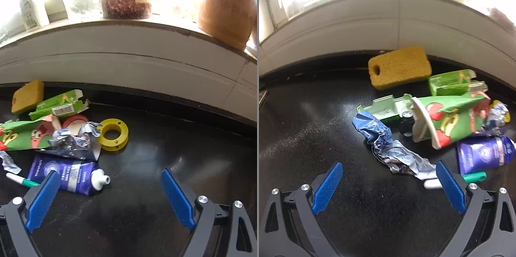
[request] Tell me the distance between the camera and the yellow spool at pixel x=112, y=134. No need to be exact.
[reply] 25 cm
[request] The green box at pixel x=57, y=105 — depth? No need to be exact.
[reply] 23 cm
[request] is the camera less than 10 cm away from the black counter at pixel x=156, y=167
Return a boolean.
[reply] false
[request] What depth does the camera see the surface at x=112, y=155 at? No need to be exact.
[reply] 23 cm
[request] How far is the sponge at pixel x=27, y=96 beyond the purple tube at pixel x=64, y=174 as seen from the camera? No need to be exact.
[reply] 6 cm
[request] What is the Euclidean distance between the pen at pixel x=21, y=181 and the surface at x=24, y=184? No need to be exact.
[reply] 1 cm
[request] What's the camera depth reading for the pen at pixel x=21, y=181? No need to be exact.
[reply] 18 cm
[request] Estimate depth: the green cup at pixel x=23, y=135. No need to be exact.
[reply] 19 cm
